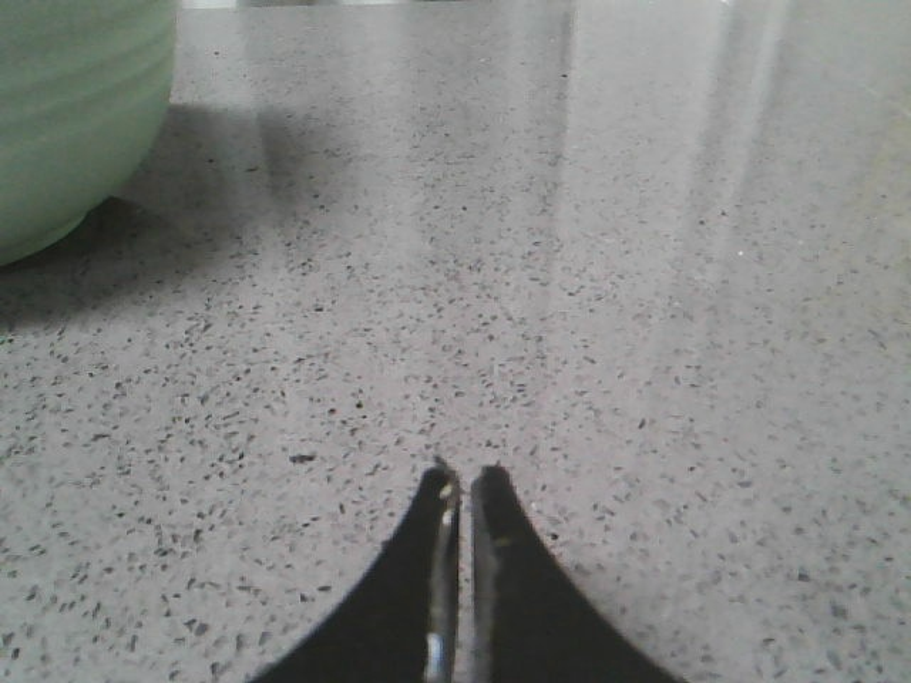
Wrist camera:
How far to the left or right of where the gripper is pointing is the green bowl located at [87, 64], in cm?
Left 10.6 centimeters.
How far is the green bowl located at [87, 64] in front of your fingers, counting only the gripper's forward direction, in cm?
Around 11.7 centimeters.
